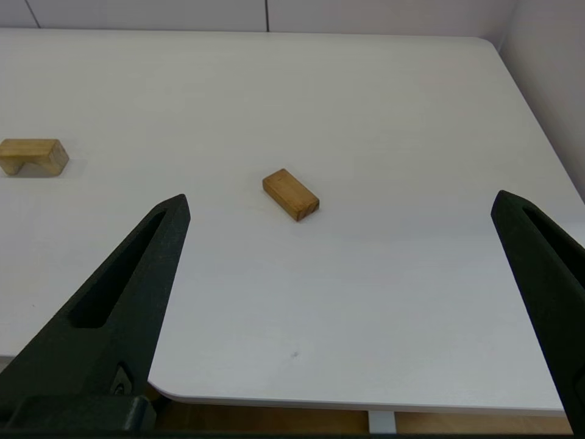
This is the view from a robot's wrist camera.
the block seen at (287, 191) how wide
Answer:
0.031 m
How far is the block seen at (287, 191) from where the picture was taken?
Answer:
0.396 m
